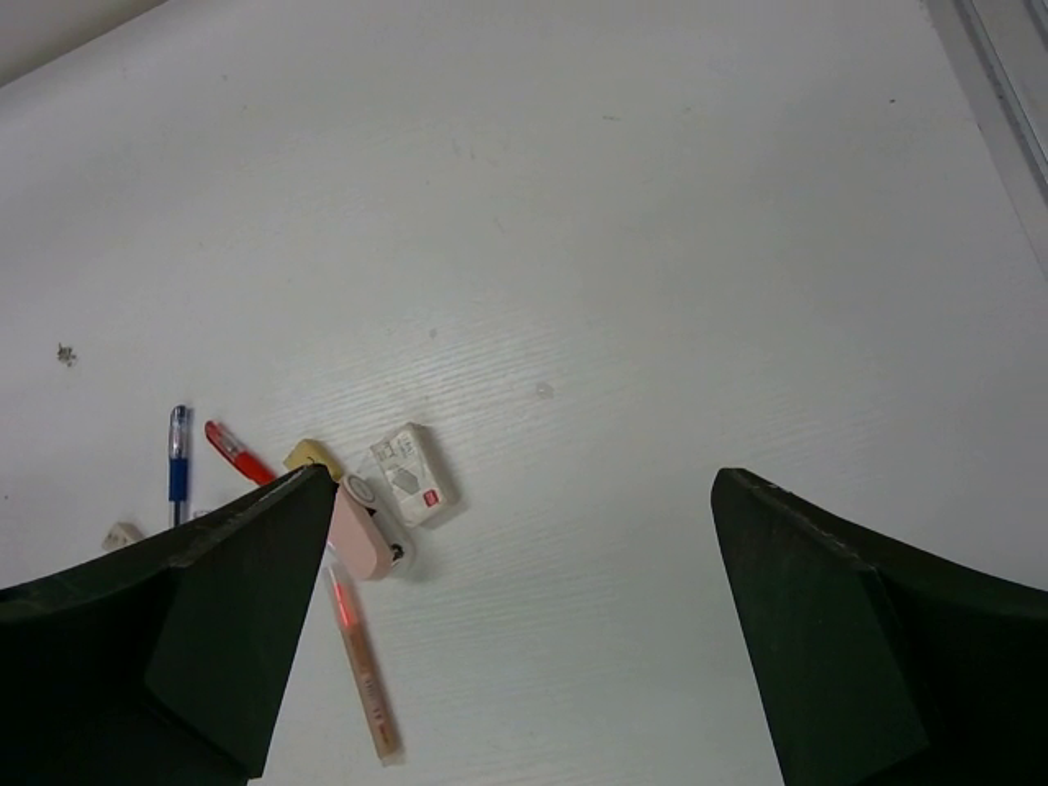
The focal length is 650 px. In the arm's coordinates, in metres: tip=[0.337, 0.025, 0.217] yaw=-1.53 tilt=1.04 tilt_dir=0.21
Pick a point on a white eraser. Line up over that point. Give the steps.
White eraser: pixel (413, 470)
Going straight down, the gripper lands at: (632, 487)
Gap right in the image: about -0.124 m
Gap up in the image: about 0.010 m
Image right, in the arm's axes = (cos(yaw), sin(yaw)) = (cos(-1.53), sin(-1.53)) = (0.041, -0.999)
Image up, in the arm's axes = (-sin(yaw), cos(yaw)) = (0.999, 0.041)
Move = gap right * image right + gap up * image up = -0.124 * (0.041, -0.999) + 0.010 * (0.999, 0.041) = (0.005, 0.124) m
Target = tip + move = (0.337, 0.025) + (0.005, 0.124) = (0.342, 0.149) m
Distance to move = sqrt(0.005^2 + 0.124^2) = 0.124 m
Lined up before moving (within 0.02 m)? 0.124 >= 0.02, so no
